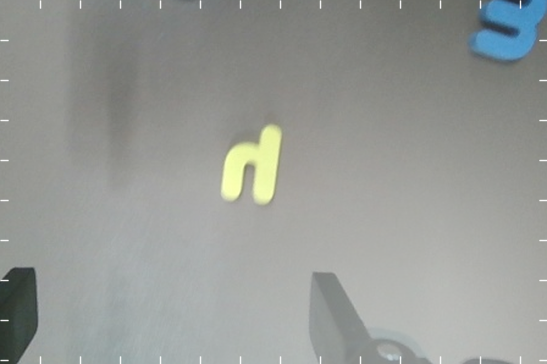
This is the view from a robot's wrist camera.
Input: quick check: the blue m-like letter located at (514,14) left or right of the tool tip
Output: right
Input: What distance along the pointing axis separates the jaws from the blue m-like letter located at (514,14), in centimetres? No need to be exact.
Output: ~5 cm
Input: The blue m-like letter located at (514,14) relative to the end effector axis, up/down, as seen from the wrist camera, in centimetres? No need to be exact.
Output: up 10 cm
